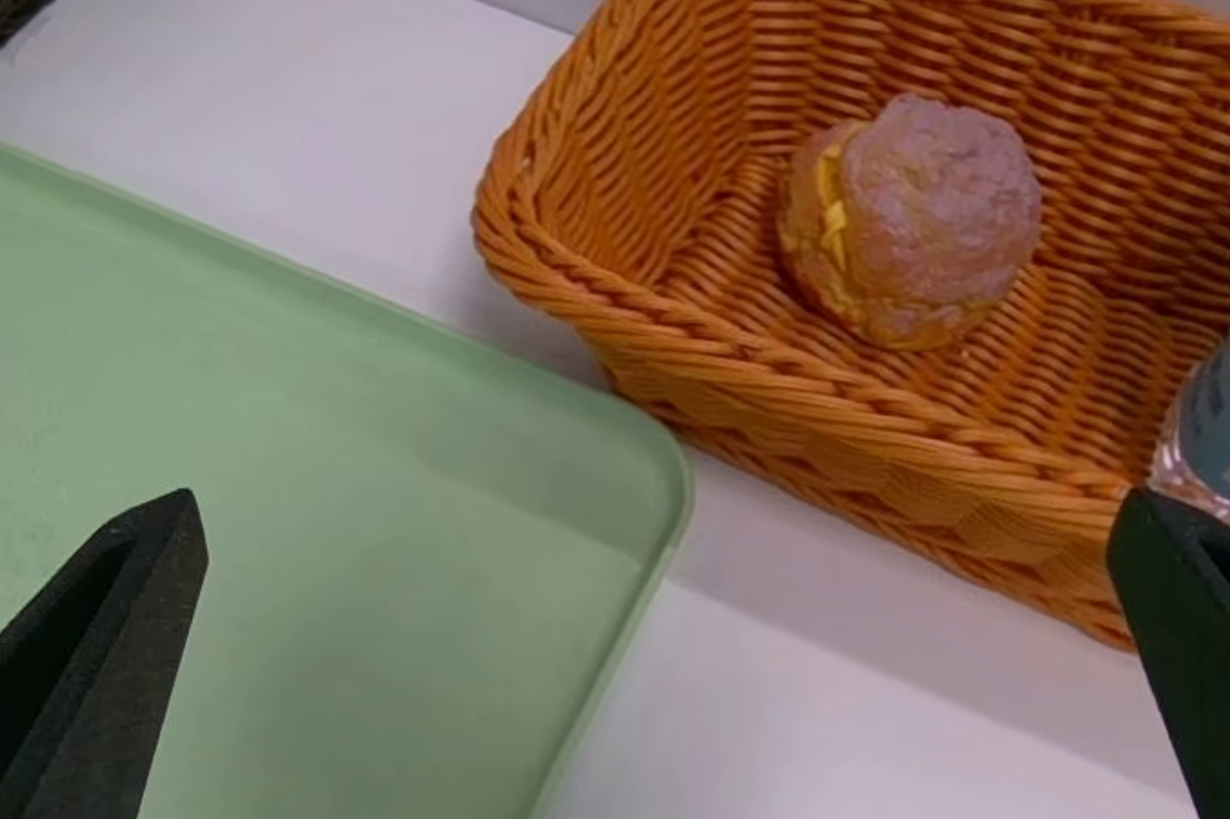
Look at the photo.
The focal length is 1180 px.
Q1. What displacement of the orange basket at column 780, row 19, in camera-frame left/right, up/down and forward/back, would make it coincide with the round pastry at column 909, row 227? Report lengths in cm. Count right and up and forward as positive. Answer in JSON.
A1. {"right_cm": 2.7, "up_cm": -8.3, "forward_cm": -4.9}

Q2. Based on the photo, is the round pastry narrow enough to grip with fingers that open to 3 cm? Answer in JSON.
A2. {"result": false}

